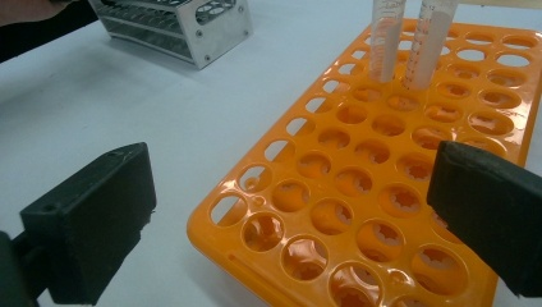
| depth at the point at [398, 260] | 4.3 inches |
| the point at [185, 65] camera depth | 13.9 inches |
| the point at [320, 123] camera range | 6.6 inches |
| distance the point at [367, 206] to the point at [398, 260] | 1.0 inches |
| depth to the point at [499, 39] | 7.6 inches |
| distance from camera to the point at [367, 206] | 5.0 inches |
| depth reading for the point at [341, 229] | 4.9 inches |
